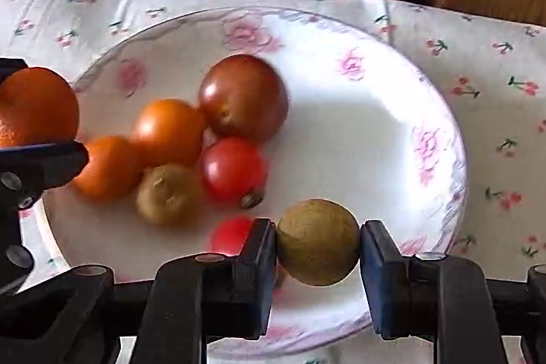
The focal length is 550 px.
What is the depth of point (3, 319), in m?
0.067
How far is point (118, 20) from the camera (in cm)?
30.8
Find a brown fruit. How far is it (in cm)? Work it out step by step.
Pixel: (319, 242)
Edges: (318, 199), (318, 286)
Apparent size = 286 - 199 = 87 px
Actual size ≈ 2.2 cm
Distance = focal length * actual size / apparent size = 550 * 2.2 / 87 = 13.9 cm
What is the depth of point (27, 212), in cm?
22.0
